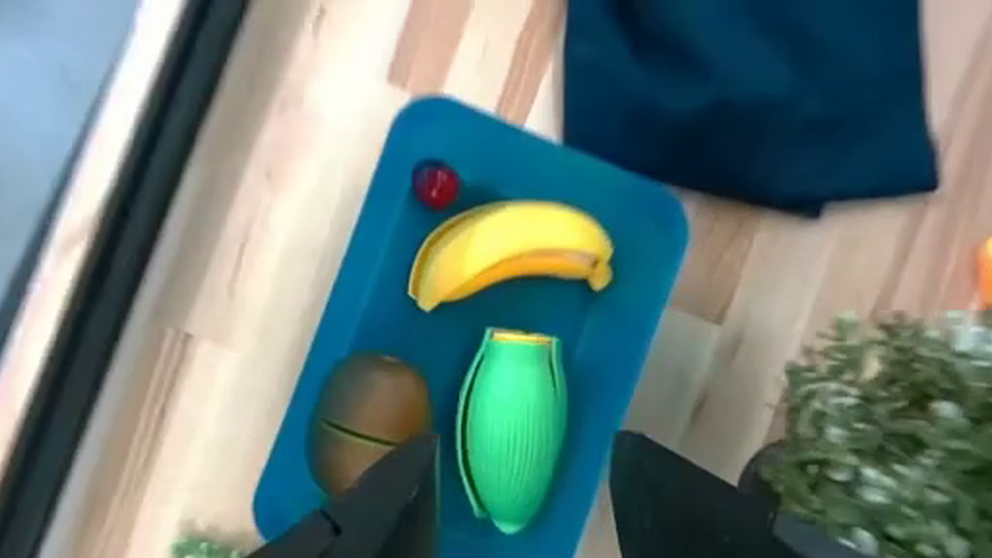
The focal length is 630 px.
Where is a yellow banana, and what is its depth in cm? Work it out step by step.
Position in the image: (510, 247)
Endpoints: (414, 262), (608, 238)
Size in the image = √((608 - 414)² + (262 - 238)²) = 195 px
Real size ≈ 9.1 cm
Distance from the camera = focal length · real size / size in the image = 630 · 9.1 / 195 = 29.4 cm
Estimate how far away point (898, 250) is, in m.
0.344
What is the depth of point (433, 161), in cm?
28.9
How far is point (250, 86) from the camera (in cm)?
30.2
